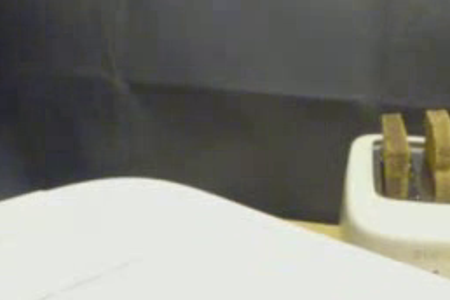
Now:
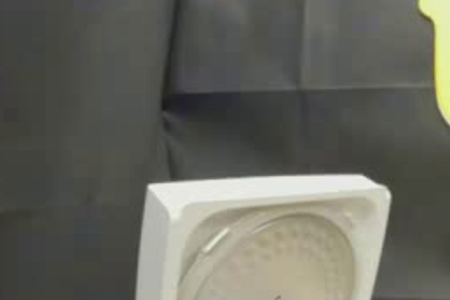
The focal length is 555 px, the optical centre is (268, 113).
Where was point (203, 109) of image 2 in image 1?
out of view
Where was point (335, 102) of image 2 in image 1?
out of view
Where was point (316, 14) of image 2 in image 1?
out of view
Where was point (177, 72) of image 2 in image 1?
out of view
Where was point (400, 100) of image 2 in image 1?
out of view
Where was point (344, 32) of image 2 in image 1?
out of view
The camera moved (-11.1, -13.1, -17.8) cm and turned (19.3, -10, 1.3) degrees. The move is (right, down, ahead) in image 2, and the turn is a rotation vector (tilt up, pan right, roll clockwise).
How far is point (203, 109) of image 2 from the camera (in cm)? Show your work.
In image 1: out of view, so can't triangulate
Depth ≈ 113.7 cm
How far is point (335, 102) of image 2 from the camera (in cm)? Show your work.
In image 1: out of view, so can't triangulate
Depth ≈ 104.0 cm
